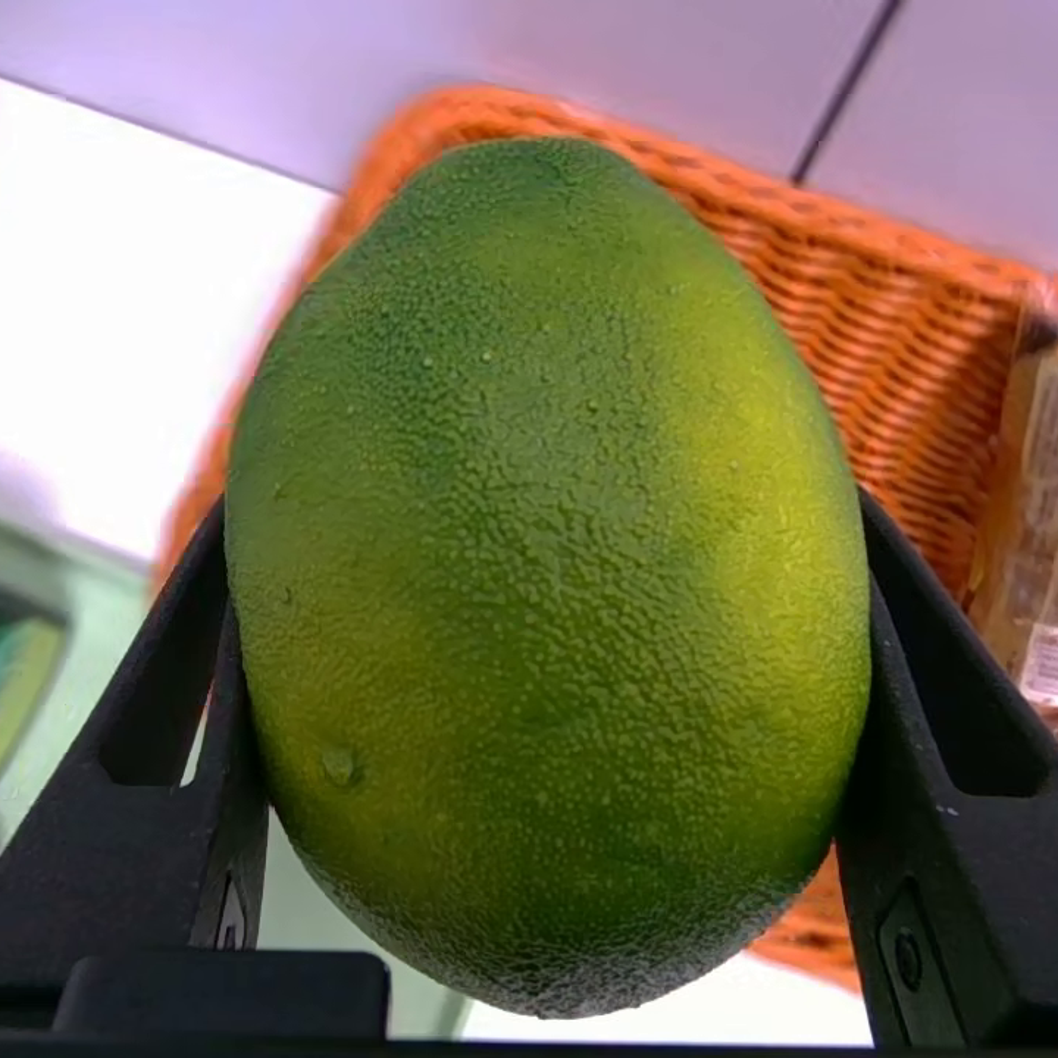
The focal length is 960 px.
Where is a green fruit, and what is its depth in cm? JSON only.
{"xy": [550, 553], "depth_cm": 7.9}
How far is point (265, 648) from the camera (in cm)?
9.2
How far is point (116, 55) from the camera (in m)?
0.35
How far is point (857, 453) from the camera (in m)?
0.33
